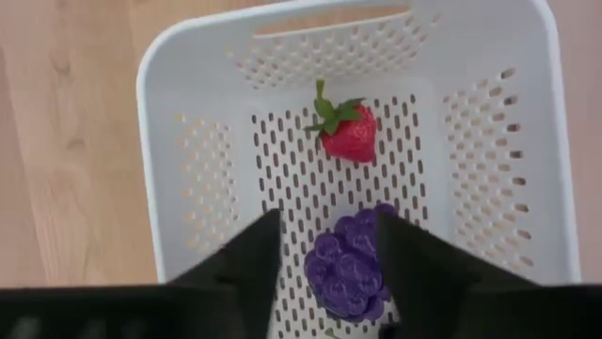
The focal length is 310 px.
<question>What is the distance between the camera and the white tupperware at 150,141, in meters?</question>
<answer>0.105 meters.</answer>
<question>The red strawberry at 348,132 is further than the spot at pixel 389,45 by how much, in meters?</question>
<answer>0.022 meters.</answer>
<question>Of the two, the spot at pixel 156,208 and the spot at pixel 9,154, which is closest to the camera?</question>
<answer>The spot at pixel 156,208.</answer>
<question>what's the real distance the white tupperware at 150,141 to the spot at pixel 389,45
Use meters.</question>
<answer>0.104 meters.</answer>
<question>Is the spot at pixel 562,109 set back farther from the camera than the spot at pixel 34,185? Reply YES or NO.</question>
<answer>NO.</answer>
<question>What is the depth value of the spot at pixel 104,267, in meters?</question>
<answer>0.200 meters.</answer>
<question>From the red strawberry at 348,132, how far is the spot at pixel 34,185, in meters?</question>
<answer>0.209 meters.</answer>
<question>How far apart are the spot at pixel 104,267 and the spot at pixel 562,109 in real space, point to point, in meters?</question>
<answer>0.254 meters.</answer>
